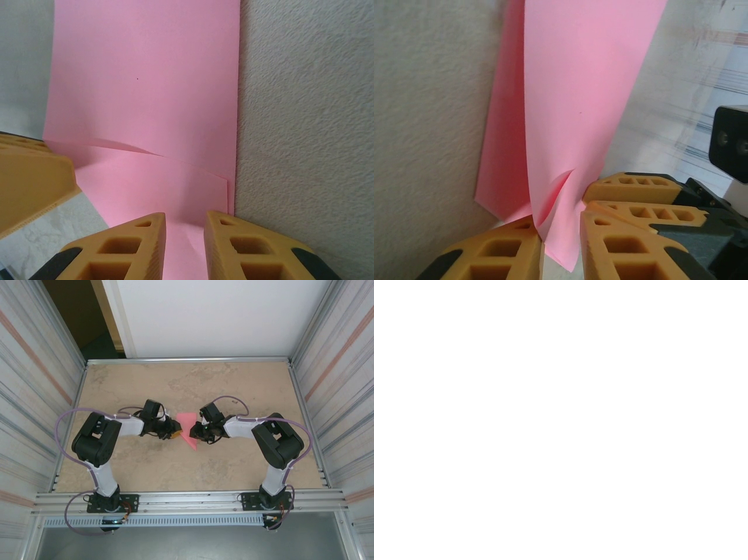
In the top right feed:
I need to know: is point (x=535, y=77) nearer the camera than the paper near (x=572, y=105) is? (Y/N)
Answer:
Y
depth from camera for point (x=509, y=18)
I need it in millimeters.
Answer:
61 mm
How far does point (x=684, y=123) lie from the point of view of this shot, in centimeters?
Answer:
39.7 cm
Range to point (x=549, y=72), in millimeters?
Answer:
81 mm
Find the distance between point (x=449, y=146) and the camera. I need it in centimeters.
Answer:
6.3 cm
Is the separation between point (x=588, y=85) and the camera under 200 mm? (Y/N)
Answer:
Y
